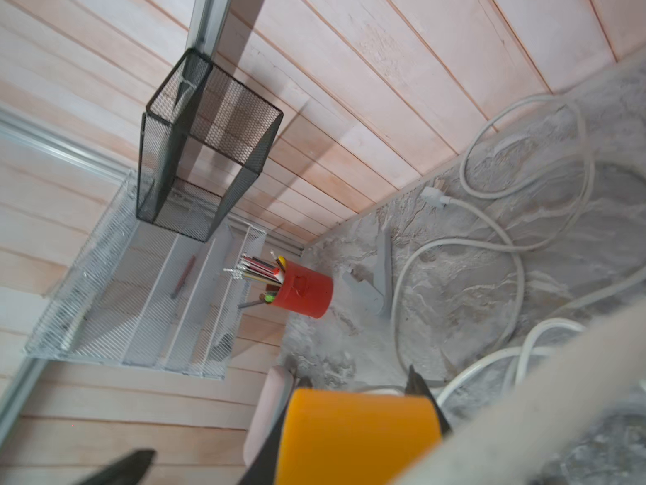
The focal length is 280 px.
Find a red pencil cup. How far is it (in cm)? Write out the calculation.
Position in the image: (304, 297)
Edges: (283, 284), (330, 301)
Apparent size = sqrt((330 - 283)**2 + (301 - 284)**2) = 50 px
Physical size ~ 10.8 cm
Depth = focal length * physical size / apparent size = 280 * 10.8 / 50 = 60.5 cm
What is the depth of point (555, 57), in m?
0.33
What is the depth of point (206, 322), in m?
0.63
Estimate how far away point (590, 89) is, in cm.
32.0
